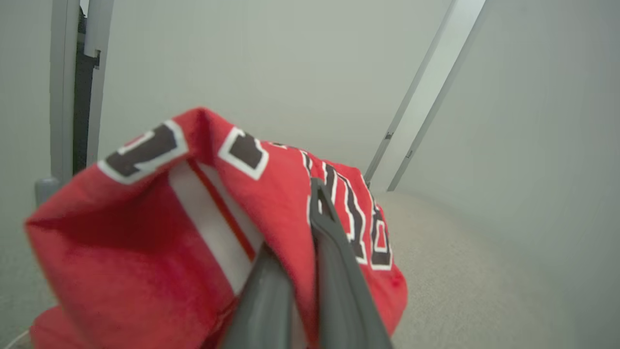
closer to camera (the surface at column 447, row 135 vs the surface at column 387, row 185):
the surface at column 447, row 135
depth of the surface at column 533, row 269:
23.3 in
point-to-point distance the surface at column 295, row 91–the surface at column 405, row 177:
30.4 in
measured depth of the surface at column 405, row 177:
47.2 in
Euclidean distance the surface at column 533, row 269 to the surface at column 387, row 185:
28.3 in
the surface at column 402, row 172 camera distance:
47.5 in
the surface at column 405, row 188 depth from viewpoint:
46.7 in
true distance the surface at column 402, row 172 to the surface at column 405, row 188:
3.2 in
